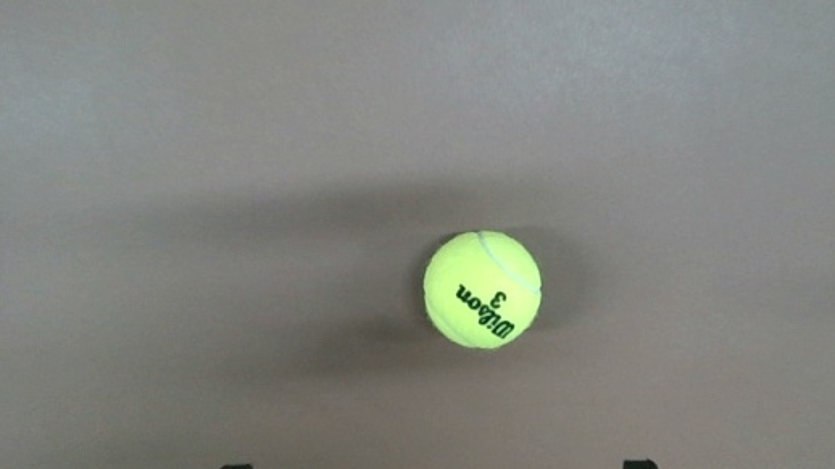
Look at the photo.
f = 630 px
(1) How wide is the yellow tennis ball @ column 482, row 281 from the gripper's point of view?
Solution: 2.6 inches
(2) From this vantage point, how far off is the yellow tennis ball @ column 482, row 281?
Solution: 13.3 inches
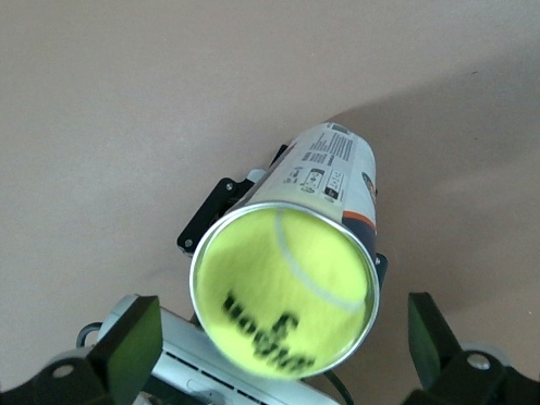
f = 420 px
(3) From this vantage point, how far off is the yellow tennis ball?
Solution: 6.0 inches
